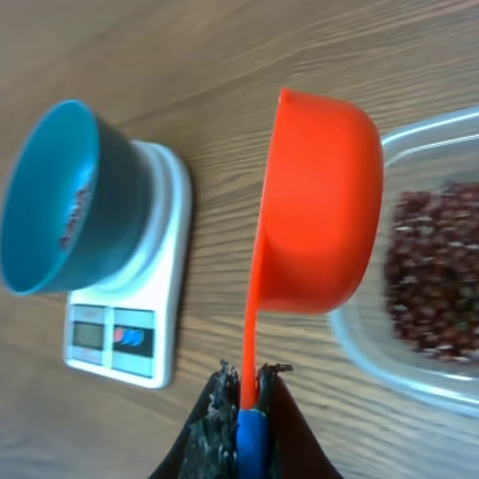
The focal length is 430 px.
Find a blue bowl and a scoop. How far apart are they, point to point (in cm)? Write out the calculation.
Blue bowl: at (71, 245), depth: about 30.4 cm
Scoop: at (322, 190), depth: about 10.2 cm
Offset in the image plane: about 14.8 cm
Depth offset = 30.4 - 10.2 = 20.2 cm
Distance = sqrt(offset in the image plane^2 + depth offset^2) = sqrt(14.8^2 + 20.2^2) = 25.0 cm
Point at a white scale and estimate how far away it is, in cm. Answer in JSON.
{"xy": [124, 310], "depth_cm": 38.3}
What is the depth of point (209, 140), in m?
0.399
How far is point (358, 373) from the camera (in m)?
0.257
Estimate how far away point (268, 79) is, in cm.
36.9
